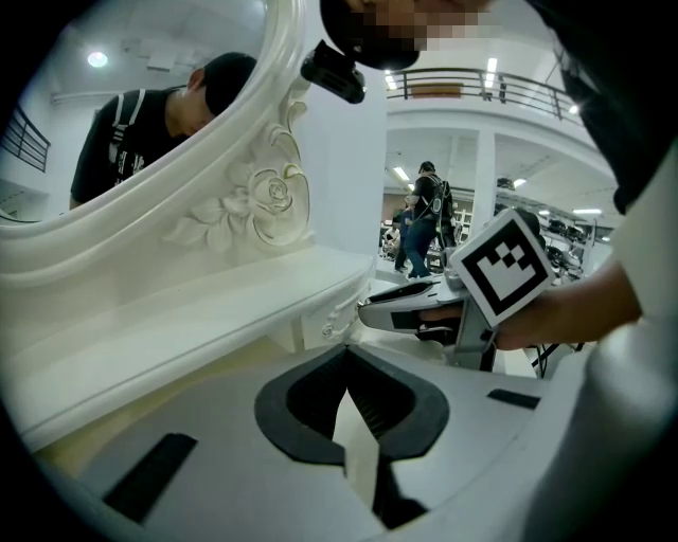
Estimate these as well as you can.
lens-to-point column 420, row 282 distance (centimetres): 19.2
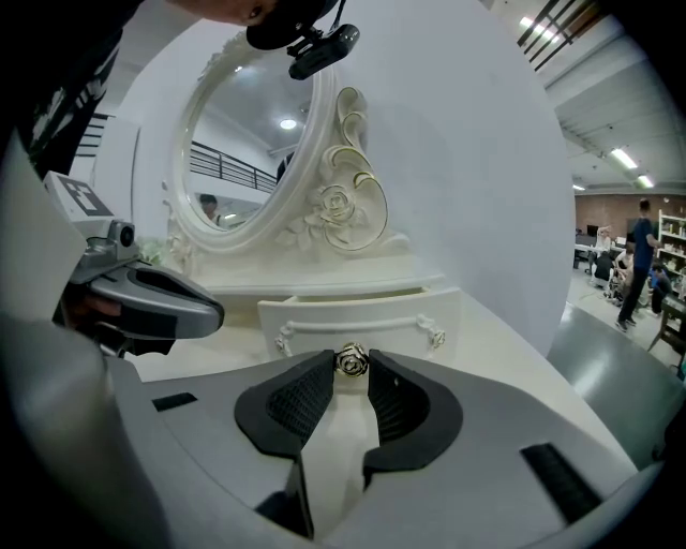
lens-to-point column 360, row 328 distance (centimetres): 11.0
